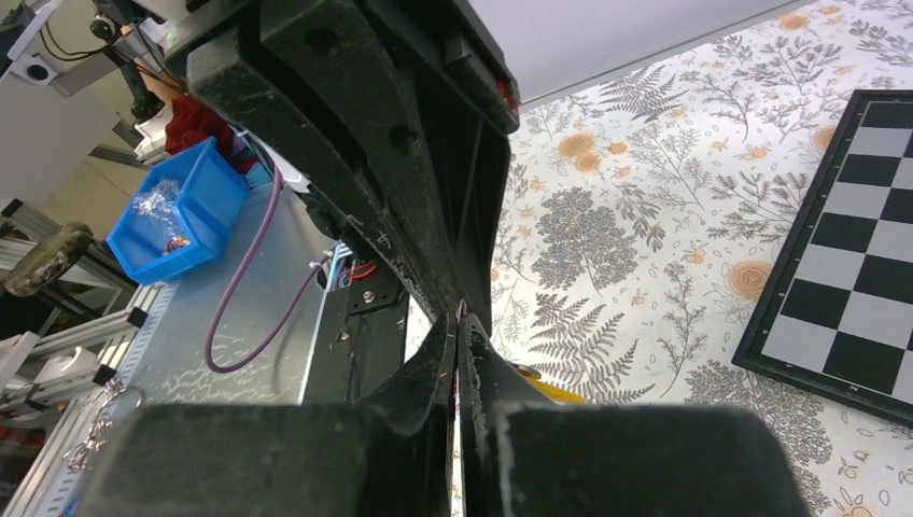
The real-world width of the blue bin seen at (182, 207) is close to 25.3 centimetres.
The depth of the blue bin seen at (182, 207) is 73.3 centimetres.
